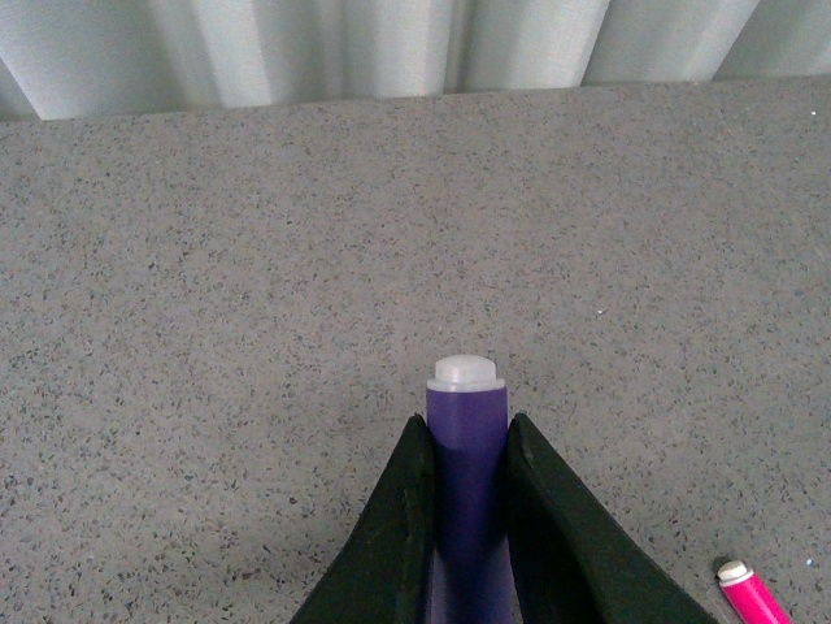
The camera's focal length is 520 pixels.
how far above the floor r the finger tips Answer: 146mm
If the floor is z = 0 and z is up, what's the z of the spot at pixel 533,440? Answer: 159mm
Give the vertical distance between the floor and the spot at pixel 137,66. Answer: 37mm
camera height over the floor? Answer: 242mm
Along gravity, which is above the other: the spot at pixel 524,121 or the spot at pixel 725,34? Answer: The spot at pixel 725,34
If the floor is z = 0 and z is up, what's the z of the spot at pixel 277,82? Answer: 34mm
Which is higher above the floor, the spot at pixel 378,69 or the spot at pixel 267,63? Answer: The spot at pixel 267,63
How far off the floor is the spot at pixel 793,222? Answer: 0mm
